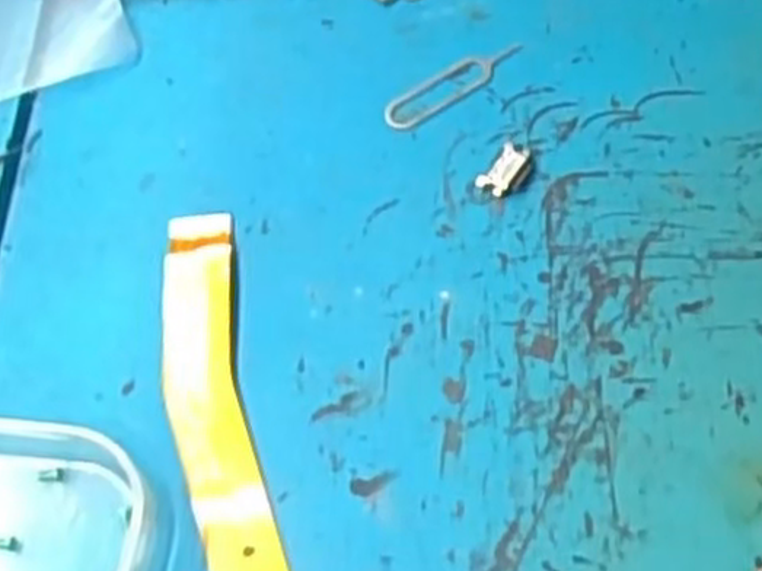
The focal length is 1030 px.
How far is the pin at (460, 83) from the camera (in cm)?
21.8
